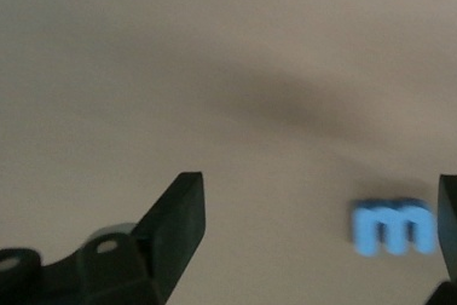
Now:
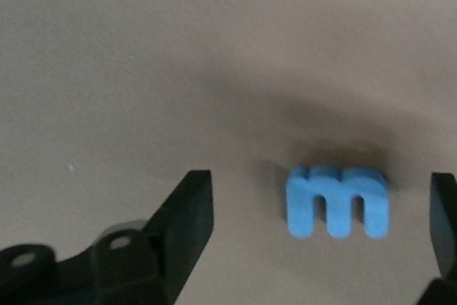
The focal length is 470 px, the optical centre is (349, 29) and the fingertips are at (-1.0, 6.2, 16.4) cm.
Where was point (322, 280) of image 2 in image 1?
[381, 289]
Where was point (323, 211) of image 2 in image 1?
[382, 234]
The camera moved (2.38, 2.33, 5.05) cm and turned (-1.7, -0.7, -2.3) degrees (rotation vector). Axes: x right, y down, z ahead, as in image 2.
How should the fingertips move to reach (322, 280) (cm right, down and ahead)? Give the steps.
Match in image 1: (381, 289)
Lens distortion: small
Corrected for the turn = (381, 289) rotated by (1.7, 0.7, 2.3) degrees = (376, 272)
Disparity in x = 376 - 322 = 54 px
Pixels from centre = 376 - 349 = 27 px
Depth = (focal length × move right - pixels from centre × move ahead) / disparity = (470 × 2.38 - 27 × 5.05) / 54 = (1118.6 - 136.35) / 54 = 982.25 / 54 = 18.2 cm
Right of the camera = (x - centre x) × depth / focal length = (322 - 349) × 18.2 / 470 = -1.0 cm
Down from the camera = (y - centre y) × depth / focal length = (280 - 29) × 18.2 / 470 = 9.7 cm
Offset = (right, down, depth) - fingertips = (-1.0, 9.7, 18.2) - (-1.0, 6.2, 16.4) = (0.0, 3.5, 1.8) cm
If I closed now, would that point be between the fingertips? no
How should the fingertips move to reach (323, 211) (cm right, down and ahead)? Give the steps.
Match in image 1: (382, 234)
Lens distortion: small
Corrected for the turn = (382, 234) rotated by (1.7, 0.7, 2.3) degrees = (379, 219)
Disparity in x = 379 - 323 = 56 px
Pixels from centre = 379 - 349 = 30 px
Depth = (focal length × move right - pixels from centre × move ahead) / disparity = (470 × 2.38 - 30 × 5.05) / 56 = (1118.6 - 151.5) / 56 = 967.1 / 56 = 17.3 cm
Right of the camera = (x - centre x) × depth / focal length = (323 - 349) × 17.3 / 470 = -1.0 cm
Down from the camera = (y - centre y) × depth / focal length = (211 - 29) × 17.3 / 470 = 6.7 cm
Offset = (right, down, depth) - fingertips = (-1.0, 6.7, 17.3) - (-1.0, 6.2, 16.4) = (0.0, 0.5, 0.9) cm
If I closed now, would that point be between the fingertips? maybe
